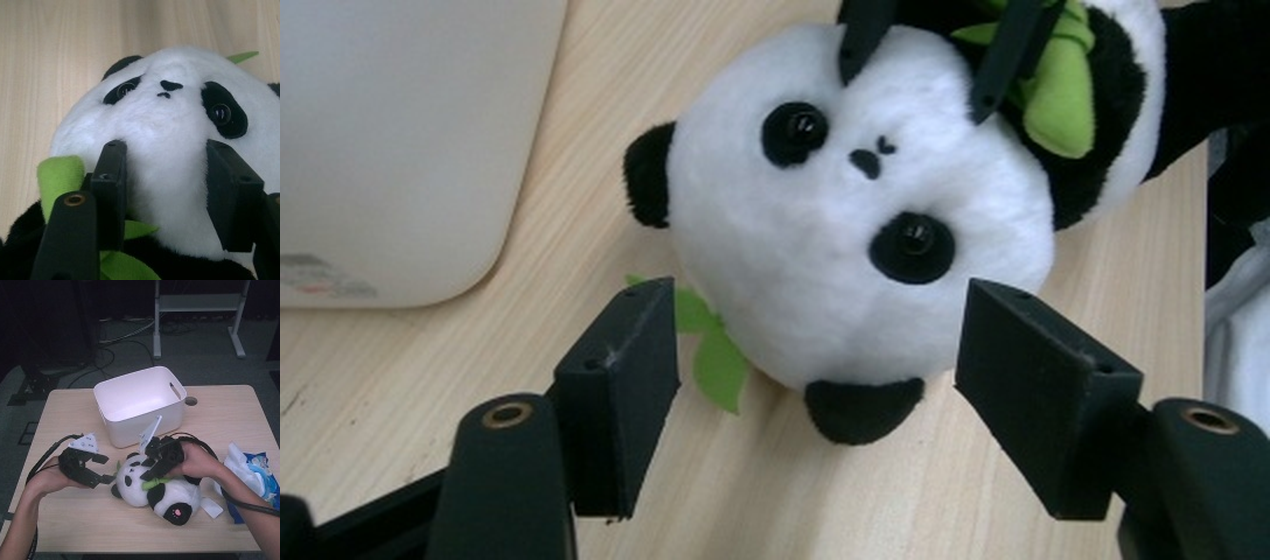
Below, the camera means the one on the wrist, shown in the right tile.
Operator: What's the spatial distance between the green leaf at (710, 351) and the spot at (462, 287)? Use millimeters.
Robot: Estimated: 105 mm.
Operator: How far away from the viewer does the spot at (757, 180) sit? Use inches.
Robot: Somewhere near 5.8 in.
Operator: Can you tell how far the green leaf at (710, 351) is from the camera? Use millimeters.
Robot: Estimated at 204 mm.
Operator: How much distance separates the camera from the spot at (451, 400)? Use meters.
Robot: 0.200 m, roughly.
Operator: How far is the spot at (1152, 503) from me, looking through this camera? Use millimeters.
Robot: 63 mm.
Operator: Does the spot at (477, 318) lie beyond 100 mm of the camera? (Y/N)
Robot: Y
